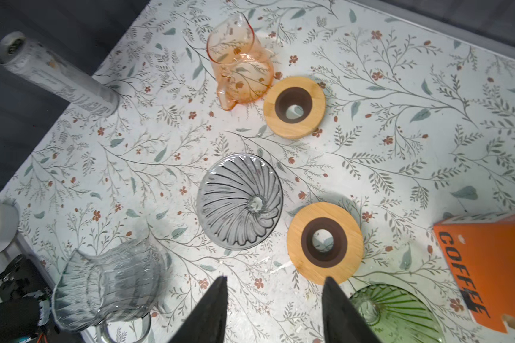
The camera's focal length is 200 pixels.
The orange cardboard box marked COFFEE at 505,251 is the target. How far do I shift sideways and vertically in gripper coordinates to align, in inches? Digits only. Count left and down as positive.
-8.2, 2.0

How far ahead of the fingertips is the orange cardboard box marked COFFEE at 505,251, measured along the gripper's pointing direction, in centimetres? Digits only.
6.6

